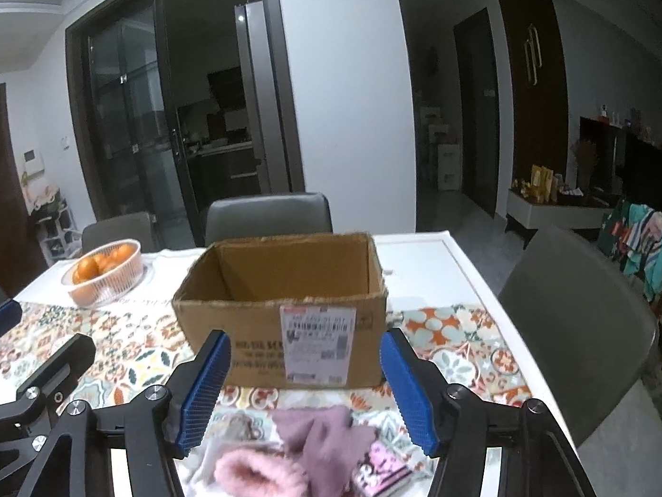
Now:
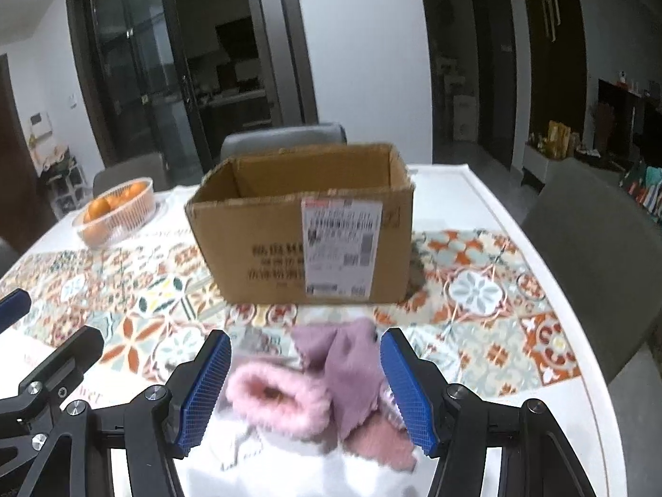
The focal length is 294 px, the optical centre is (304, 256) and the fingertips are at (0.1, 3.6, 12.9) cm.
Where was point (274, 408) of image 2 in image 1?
[258, 488]
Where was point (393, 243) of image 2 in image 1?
[367, 340]
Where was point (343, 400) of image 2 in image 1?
[320, 481]
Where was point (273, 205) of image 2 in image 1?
[254, 309]
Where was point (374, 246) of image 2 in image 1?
[349, 343]
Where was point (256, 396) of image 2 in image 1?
[241, 477]
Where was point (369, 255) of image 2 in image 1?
[344, 351]
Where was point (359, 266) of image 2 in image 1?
[336, 359]
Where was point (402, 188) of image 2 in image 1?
[375, 295]
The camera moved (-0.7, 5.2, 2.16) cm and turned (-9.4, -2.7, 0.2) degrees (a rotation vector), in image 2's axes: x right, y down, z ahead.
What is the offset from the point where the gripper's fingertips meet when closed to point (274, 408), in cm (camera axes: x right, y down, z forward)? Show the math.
In image 1: (258, 488)
Lens distortion: too large to triangulate
Estimated depth ≈ 21.4 cm
Right of the camera ≈ -2.4 cm
Down from the camera ≈ 12.3 cm
From the fingertips = (right, down, depth) − fingertips = (-2.4, 12.3, 21.4) − (0.1, 3.6, 12.9) = (-2.5, 8.7, 8.5) cm
Would the fingertips close on that exact spot? no
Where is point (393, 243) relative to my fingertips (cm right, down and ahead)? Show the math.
In image 1: (367, 340)
Lens distortion: too large to triangulate
Estimated depth ≈ 27.6 cm
Right of the camera ≈ 8.6 cm
Down from the camera ≈ -1.2 cm
From the fingertips = (right, down, depth) − fingertips = (8.6, -1.2, 27.6) − (0.1, 3.6, 12.9) = (8.5, -4.8, 14.7) cm
Would the fingertips close on that exact spot? no
